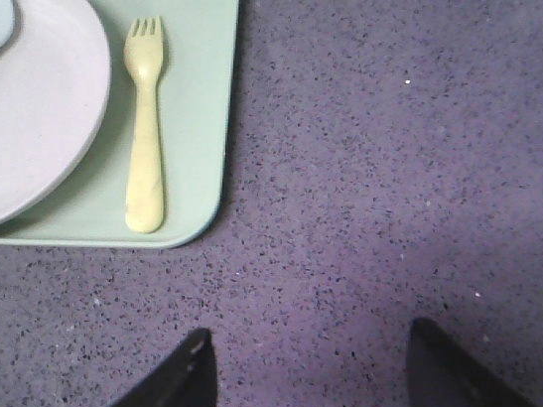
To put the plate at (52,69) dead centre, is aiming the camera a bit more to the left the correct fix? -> yes
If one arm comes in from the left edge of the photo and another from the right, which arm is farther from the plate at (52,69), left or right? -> right
